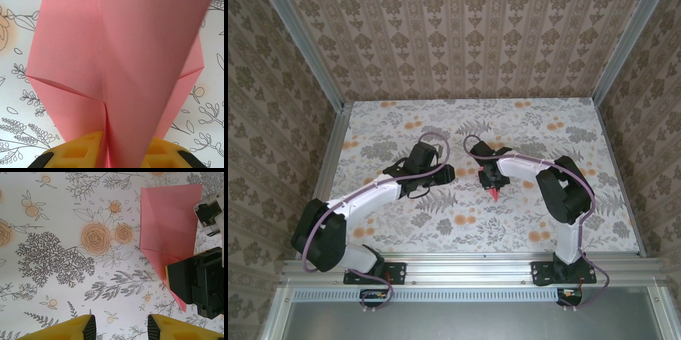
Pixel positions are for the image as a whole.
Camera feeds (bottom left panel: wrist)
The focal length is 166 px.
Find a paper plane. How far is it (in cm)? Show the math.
Location: (165, 222)
Opposite edges: (140, 240), (194, 248)
Apparent size = sqrt((194 - 140)^2 + (248 - 240)^2) = 55 px
Actual size: about 8.4 cm
Distance = focal length * actual size / apparent size = 166 * 8.4 / 55 = 25.4 cm
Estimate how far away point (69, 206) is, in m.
0.199
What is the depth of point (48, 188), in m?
0.189
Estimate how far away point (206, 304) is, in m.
0.165
